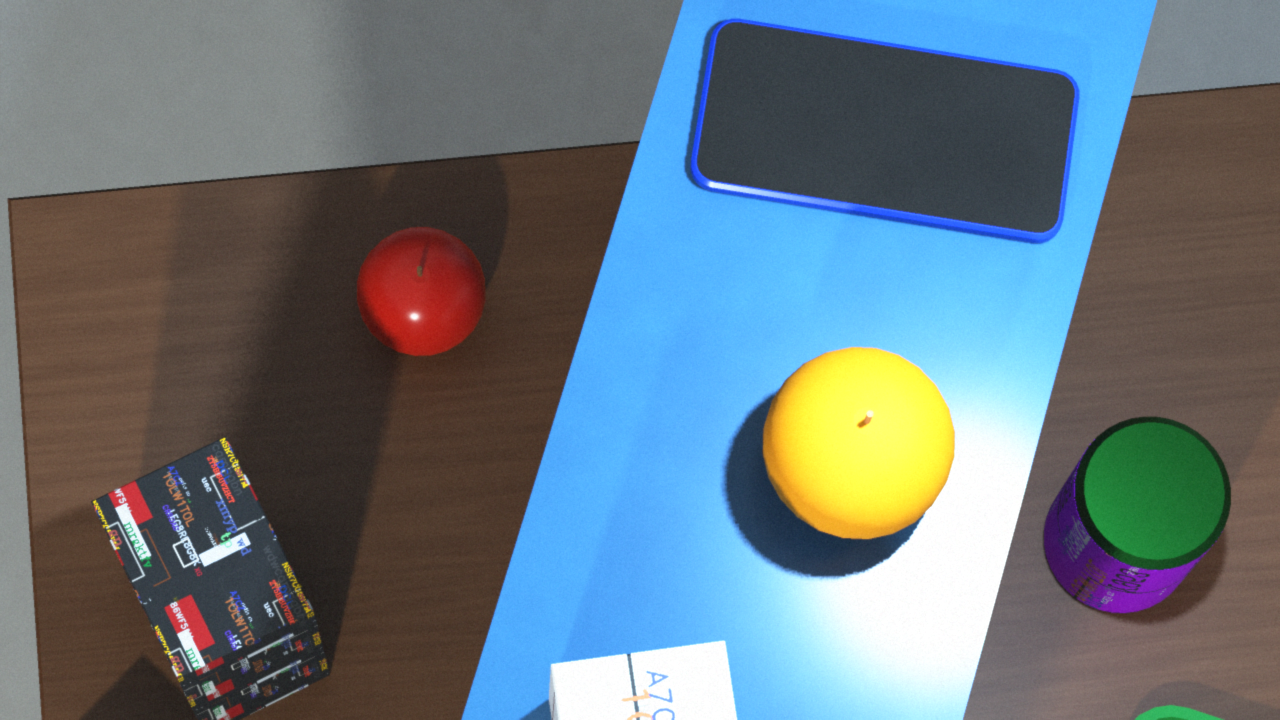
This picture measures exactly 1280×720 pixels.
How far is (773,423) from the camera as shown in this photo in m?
1.344

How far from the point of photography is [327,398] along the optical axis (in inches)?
71.37

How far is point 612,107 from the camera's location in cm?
280.2

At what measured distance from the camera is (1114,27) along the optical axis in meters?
1.441

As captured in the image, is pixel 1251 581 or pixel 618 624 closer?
pixel 618 624

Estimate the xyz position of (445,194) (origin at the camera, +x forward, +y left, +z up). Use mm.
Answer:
(1843, 99, 84)

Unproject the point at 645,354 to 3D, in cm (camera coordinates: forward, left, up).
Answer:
(139.8, -0.2, 0.2)

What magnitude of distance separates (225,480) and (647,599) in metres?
0.328

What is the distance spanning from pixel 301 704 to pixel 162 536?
174 mm

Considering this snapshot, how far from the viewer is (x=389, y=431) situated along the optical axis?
1809 mm

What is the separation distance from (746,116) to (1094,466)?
36.4 centimetres

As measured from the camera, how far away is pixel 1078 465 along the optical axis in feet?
5.606

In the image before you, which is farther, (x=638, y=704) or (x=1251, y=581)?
(x=1251, y=581)

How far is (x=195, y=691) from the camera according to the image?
165.8 cm

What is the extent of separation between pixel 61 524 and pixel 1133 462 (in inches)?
20.65

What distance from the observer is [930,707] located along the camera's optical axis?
53.76 inches

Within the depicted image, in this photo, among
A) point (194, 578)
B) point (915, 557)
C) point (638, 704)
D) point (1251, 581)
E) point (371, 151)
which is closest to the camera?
point (638, 704)
